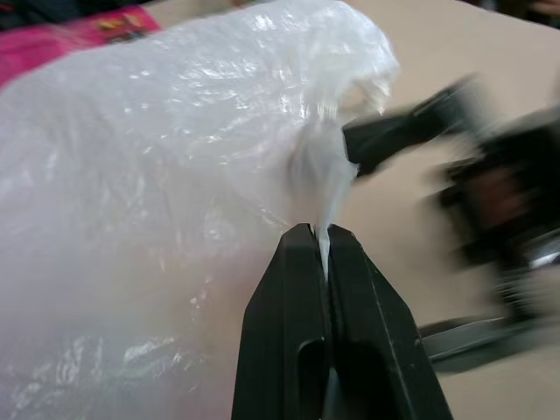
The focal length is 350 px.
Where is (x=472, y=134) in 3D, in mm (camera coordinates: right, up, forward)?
(74, 30, 132)

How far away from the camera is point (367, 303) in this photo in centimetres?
6.3

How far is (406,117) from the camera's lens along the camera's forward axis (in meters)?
0.134

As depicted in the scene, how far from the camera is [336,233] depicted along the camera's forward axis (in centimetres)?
8.0

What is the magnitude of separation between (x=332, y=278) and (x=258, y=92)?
0.089 m

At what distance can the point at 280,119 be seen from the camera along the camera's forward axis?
13.4 cm

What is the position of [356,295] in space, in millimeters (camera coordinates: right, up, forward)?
(14, -16, 64)

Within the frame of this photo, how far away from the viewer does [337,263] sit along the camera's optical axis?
7.1 cm

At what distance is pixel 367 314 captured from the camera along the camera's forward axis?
61 mm

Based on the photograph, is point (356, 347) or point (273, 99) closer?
point (356, 347)

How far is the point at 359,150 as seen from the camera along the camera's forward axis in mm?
114

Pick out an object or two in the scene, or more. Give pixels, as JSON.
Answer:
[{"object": "thin translucent white plastic bag", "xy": [149, 174]}]

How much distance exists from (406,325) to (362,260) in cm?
1.6

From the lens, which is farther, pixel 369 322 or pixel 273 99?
pixel 273 99

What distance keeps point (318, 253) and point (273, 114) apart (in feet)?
0.248

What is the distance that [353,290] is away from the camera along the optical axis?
0.065m
